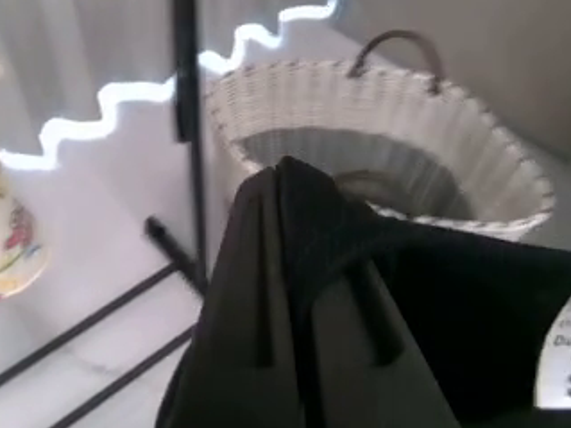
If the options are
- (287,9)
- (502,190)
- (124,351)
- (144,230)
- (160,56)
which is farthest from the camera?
(287,9)

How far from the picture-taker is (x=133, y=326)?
3.591ft

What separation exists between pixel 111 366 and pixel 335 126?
1.941ft

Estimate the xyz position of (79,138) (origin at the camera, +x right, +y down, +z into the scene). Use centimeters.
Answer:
(-49.3, -18.0, 135.5)

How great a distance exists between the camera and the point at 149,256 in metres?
1.194

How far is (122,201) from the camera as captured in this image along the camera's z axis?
126.9cm

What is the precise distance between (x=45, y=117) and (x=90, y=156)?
135 mm

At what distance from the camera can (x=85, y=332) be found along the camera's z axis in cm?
107.5

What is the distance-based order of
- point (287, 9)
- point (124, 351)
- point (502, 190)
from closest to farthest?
1. point (502, 190)
2. point (124, 351)
3. point (287, 9)

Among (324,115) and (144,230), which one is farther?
(144,230)

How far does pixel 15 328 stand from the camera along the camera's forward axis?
1.062 metres

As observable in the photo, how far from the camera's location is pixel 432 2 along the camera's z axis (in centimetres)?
154.7

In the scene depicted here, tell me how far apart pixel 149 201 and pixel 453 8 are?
0.913 m

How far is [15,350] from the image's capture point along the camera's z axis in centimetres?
103.7

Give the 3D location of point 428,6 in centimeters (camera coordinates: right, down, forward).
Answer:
(37.2, -54.6, 155.7)

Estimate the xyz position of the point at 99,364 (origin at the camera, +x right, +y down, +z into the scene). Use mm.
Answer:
(-340, 275, 1043)

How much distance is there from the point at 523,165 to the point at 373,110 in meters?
0.263

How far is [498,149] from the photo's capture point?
0.891m

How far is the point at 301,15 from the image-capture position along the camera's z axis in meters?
1.740

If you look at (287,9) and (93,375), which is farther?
(287,9)

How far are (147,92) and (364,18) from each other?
2.219 feet

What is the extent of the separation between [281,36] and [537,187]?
1049 mm

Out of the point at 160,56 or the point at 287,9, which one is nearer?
the point at 160,56
